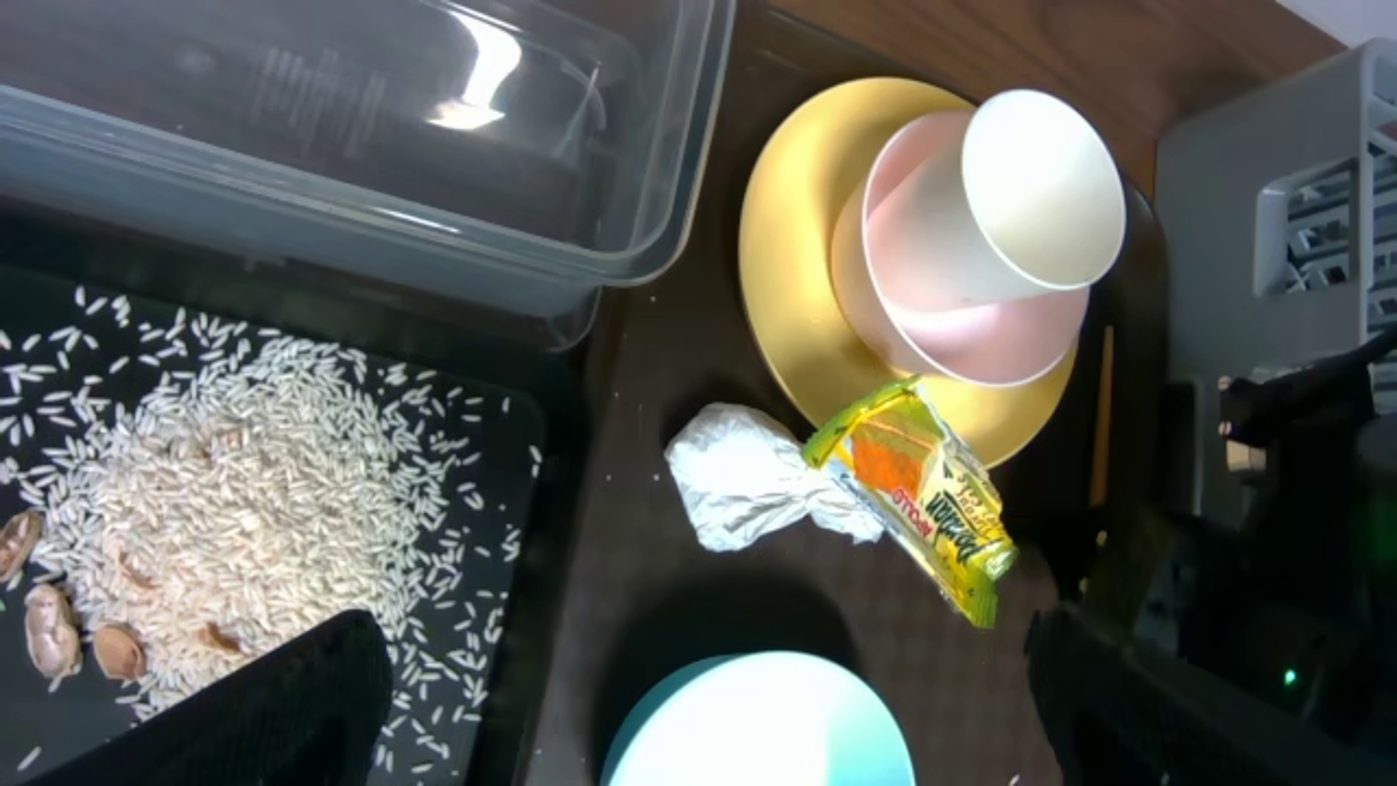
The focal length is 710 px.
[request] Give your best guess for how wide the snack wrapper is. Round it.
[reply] roughly 5 centimeters
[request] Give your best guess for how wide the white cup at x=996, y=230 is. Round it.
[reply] About 9 centimeters across.
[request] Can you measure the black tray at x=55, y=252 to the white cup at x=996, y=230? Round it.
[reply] My estimate is 31 centimeters.
